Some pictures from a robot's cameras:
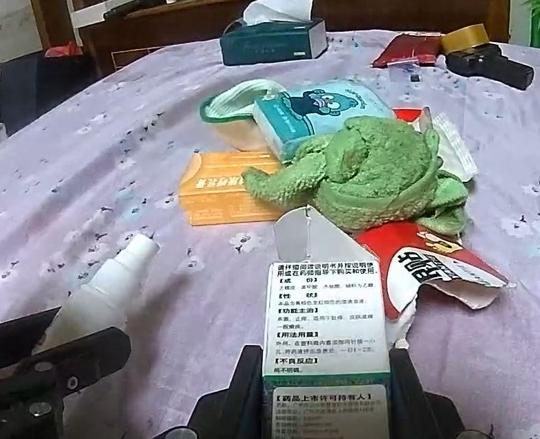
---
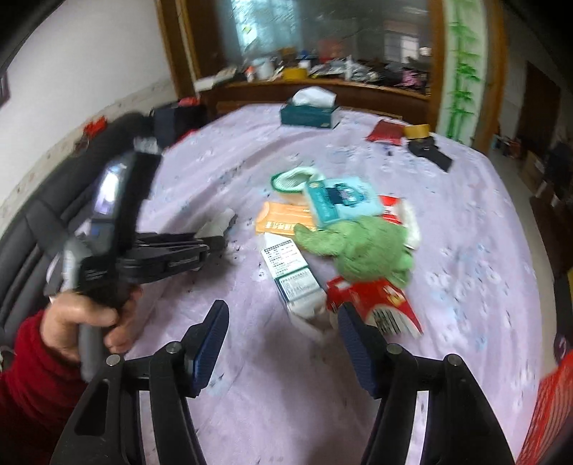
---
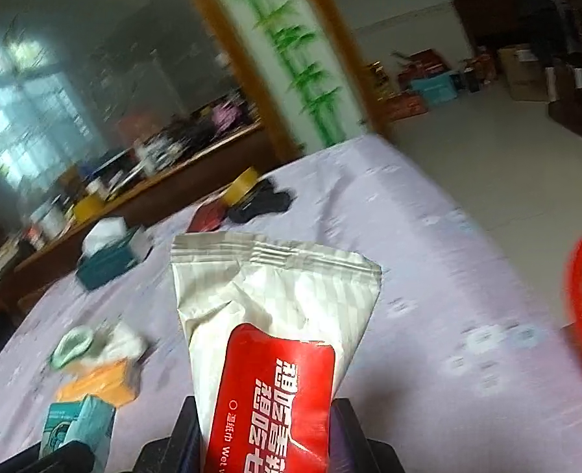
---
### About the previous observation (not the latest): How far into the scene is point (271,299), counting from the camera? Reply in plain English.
Approximately 22.2 centimeters.

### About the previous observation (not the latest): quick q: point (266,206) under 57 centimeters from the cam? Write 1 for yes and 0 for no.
1

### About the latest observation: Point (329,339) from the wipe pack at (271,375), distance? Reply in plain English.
The distance is about 2.0 centimeters.

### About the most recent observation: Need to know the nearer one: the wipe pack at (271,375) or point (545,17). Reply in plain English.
The wipe pack at (271,375), by the look of it.

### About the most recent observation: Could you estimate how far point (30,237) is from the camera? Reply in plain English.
112.9 centimeters.

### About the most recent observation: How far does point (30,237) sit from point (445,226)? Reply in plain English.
My estimate is 126.7 centimeters.

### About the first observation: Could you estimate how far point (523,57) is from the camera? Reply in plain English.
Roughly 54.0 centimeters.

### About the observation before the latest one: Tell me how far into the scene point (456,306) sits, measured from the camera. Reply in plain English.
Estimated at 18.1 centimeters.

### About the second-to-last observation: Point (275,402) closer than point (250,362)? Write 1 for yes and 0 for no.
1

